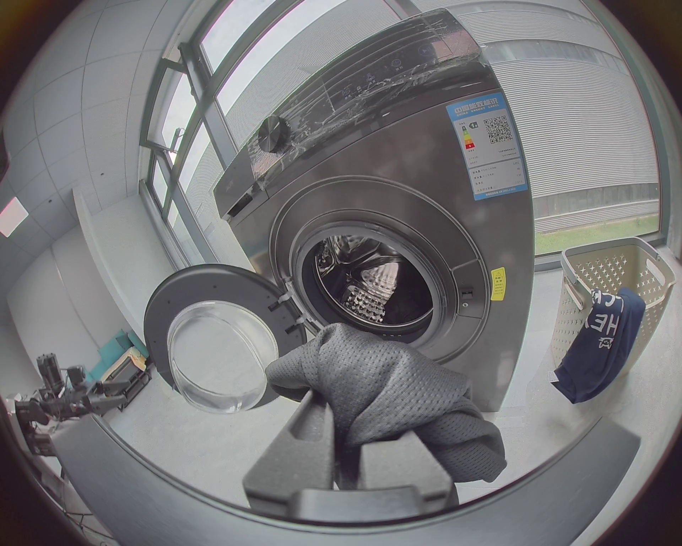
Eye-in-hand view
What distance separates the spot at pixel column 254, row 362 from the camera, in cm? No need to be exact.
39 cm.
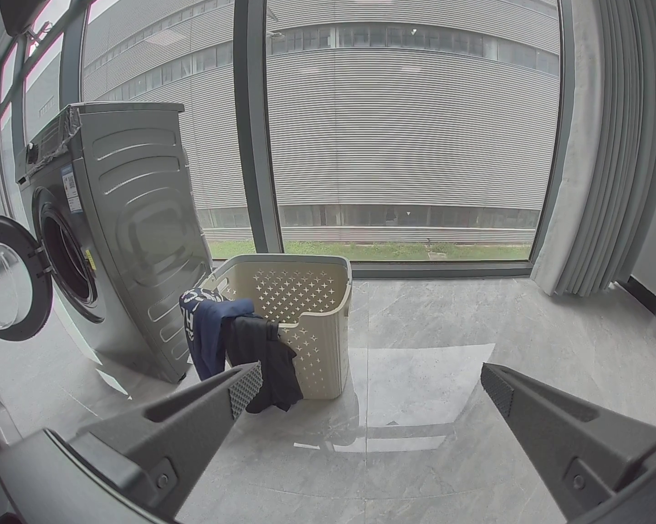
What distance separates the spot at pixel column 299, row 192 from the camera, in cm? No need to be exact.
112 cm.
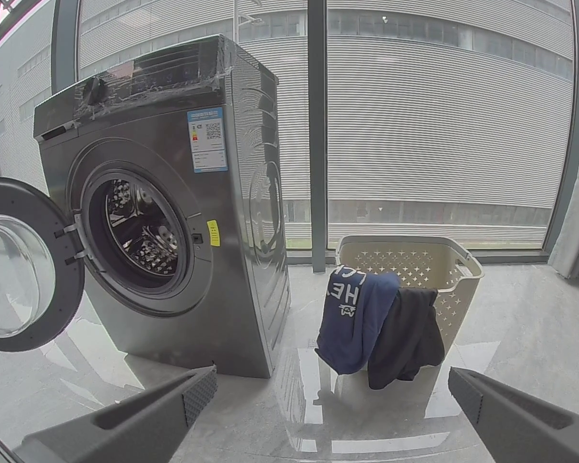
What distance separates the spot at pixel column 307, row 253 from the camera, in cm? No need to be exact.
132 cm.
